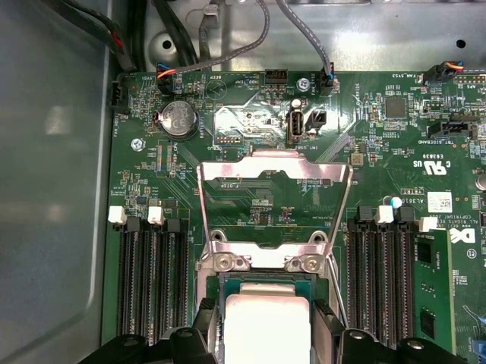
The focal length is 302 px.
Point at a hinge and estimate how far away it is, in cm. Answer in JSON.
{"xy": [266, 262], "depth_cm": 15.8}
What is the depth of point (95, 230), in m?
0.162
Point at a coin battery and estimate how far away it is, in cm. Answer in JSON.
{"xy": [178, 117], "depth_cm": 16.8}
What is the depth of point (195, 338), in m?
0.099
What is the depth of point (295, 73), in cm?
17.4
